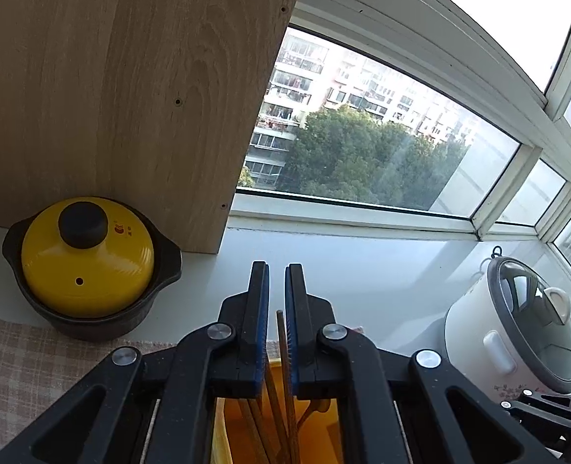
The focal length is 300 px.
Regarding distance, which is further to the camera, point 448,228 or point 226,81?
point 448,228

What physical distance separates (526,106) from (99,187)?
78.1 centimetres

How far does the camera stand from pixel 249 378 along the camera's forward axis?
71mm

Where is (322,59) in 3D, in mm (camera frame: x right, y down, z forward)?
(55, -244, 384)

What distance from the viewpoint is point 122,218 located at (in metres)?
0.283

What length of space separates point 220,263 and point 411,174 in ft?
1.441

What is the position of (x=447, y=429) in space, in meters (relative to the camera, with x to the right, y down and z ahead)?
(0.034, 0.043, 0.048)

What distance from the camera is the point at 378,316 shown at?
1.479ft

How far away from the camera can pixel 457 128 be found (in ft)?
1.808

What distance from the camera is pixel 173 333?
0.317 metres

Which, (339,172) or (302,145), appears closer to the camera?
(302,145)

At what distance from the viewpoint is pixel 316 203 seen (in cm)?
57.9

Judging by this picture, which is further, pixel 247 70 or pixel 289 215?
pixel 289 215

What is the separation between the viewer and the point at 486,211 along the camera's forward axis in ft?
2.532

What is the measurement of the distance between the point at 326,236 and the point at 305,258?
0.269 ft

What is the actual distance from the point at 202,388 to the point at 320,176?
1.663 ft

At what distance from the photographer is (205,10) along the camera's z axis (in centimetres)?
22.4

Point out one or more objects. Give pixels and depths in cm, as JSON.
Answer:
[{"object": "yellow-lidded dark pot", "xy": [88, 265], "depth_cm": 22.9}, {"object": "white counter", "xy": [373, 258], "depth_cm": 55.6}, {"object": "white rice cooker", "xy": [516, 332], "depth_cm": 28.9}, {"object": "holder", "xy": [225, 450], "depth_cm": 13.7}, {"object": "leaning wooden board", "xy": [101, 55], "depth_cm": 21.9}]
